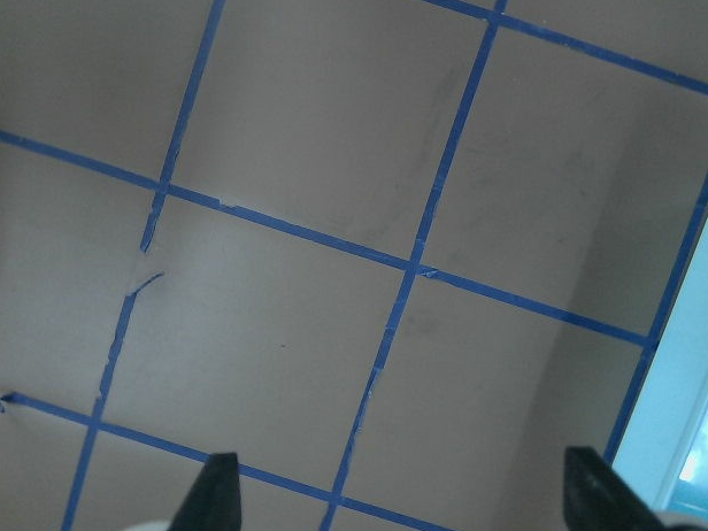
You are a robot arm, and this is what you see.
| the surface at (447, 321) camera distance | 0.505 metres |
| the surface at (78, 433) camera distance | 0.523 metres |
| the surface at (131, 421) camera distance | 0.521 metres |
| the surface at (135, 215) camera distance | 0.503 metres |
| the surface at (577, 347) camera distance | 0.503 metres |
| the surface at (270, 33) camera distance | 0.486 metres |
